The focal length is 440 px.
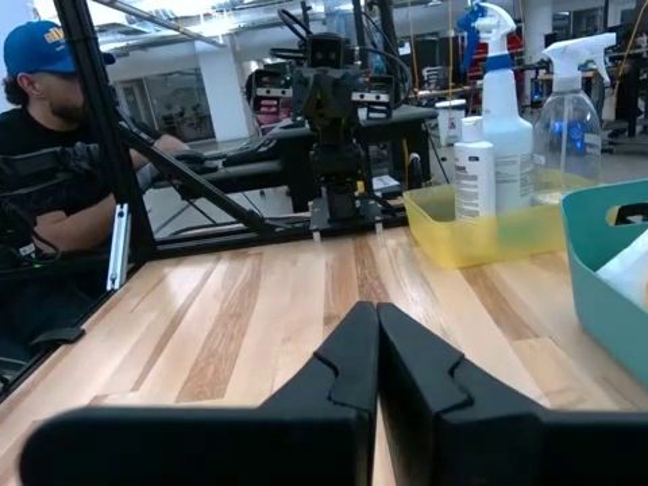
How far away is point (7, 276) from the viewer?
78.0cm

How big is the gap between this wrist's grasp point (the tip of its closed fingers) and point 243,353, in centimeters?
37.5

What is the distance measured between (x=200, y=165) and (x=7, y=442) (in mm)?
922

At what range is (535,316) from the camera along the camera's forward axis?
1.434 ft

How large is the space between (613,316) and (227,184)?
1014 millimetres

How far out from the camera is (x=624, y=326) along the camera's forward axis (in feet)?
1.056

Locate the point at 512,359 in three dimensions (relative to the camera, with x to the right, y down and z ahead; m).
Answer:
(0.167, 0.103, 0.381)

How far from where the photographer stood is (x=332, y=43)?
57.8 cm

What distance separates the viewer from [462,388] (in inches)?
2.50

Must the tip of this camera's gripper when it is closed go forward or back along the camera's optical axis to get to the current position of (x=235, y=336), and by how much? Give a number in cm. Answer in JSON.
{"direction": "forward", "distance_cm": 38.2}

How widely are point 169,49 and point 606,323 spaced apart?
5336 mm

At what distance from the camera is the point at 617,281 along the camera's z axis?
1.138 feet

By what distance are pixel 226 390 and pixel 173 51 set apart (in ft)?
17.076

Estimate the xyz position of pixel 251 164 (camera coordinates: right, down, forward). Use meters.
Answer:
(-0.203, -0.222, 1.245)

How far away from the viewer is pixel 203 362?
0.453 m

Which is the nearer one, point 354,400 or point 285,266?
point 354,400

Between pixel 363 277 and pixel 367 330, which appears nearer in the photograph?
pixel 367 330

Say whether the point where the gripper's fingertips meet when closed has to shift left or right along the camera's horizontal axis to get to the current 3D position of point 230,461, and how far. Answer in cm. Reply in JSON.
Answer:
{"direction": "left", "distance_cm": 2.1}

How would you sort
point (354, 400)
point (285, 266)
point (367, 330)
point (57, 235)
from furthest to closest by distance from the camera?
1. point (57, 235)
2. point (285, 266)
3. point (367, 330)
4. point (354, 400)

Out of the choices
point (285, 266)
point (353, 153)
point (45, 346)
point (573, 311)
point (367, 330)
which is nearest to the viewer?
point (367, 330)

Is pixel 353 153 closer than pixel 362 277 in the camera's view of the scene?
No

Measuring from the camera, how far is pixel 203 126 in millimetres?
5112

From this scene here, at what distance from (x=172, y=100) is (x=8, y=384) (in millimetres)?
5046

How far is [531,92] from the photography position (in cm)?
582.3

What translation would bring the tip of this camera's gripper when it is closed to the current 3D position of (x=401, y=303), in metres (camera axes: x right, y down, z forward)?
(0.077, 0.051, 0.399)

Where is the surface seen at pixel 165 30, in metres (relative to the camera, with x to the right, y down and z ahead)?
(-1.699, -2.282, 4.741)

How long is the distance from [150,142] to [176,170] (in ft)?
0.201
